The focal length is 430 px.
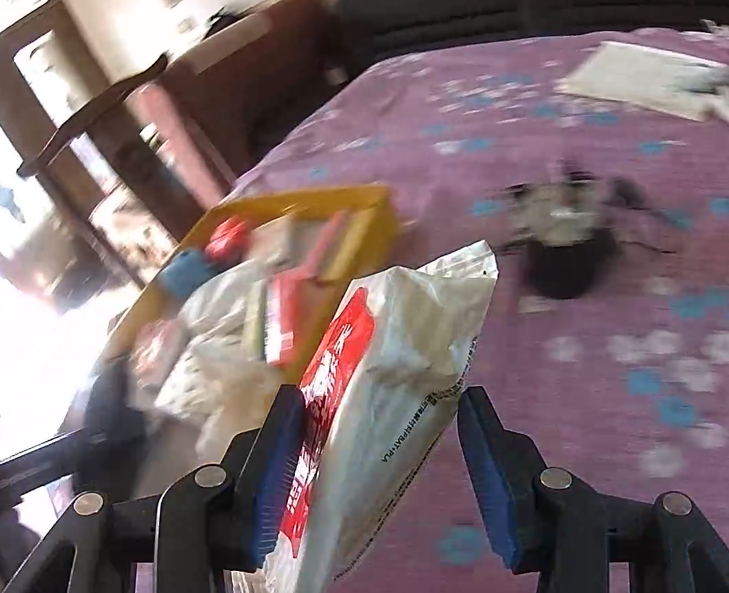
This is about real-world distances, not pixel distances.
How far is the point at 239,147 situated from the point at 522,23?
111.4 cm

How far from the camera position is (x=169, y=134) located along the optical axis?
133.4 cm

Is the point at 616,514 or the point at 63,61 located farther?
the point at 63,61

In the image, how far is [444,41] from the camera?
1343 millimetres

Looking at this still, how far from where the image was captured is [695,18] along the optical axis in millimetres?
814

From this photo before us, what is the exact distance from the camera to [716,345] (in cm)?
18.4

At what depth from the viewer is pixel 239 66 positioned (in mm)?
1360

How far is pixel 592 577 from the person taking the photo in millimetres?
48

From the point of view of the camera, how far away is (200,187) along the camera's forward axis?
1.477 m

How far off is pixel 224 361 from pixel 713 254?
33.9 cm

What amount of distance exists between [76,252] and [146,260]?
38.62 inches

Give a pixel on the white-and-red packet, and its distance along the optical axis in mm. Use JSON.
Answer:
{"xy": [386, 383], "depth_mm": 97}

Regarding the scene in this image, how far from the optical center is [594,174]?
1.041ft

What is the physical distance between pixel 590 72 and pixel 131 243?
2401mm

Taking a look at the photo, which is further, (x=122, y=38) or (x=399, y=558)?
(x=122, y=38)

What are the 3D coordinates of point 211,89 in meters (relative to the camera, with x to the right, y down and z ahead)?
(-0.542, -0.721, 1.289)

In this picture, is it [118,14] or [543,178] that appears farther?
[118,14]

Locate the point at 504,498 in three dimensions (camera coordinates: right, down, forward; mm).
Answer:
(27, 40, 73)
